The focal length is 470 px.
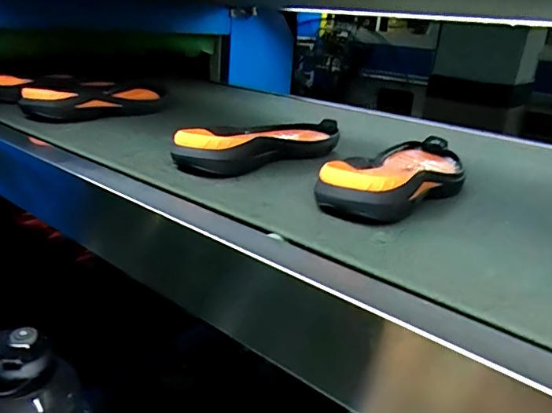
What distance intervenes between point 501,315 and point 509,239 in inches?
6.24

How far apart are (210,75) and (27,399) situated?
1061 mm

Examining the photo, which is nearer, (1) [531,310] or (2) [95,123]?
(1) [531,310]

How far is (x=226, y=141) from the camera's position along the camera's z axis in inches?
22.41

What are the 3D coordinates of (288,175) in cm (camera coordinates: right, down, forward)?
(1.7, -4.0, 61.4)

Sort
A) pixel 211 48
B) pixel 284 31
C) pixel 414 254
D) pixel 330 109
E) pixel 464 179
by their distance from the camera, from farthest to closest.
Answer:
pixel 284 31
pixel 211 48
pixel 330 109
pixel 464 179
pixel 414 254

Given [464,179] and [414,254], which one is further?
[464,179]

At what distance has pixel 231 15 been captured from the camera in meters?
1.172

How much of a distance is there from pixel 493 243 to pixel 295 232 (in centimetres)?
20.0

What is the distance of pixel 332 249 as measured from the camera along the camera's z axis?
0.429 metres

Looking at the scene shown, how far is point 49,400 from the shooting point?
580 millimetres

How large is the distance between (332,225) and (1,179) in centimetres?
57.4

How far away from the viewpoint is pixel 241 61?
4.816 feet

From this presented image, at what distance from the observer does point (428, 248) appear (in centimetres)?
44.9

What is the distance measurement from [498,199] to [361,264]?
28.1 cm

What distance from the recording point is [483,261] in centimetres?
43.3

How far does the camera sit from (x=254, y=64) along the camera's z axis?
1.532 metres

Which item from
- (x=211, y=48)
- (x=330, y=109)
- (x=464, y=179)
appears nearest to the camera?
(x=464, y=179)

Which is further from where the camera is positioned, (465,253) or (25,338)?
(25,338)

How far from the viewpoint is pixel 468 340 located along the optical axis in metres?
0.313

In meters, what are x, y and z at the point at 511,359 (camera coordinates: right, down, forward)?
(0.149, 0.097, 0.301)

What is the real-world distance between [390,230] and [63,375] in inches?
17.18

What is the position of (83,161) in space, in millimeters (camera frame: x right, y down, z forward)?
(-258, -61, 637)
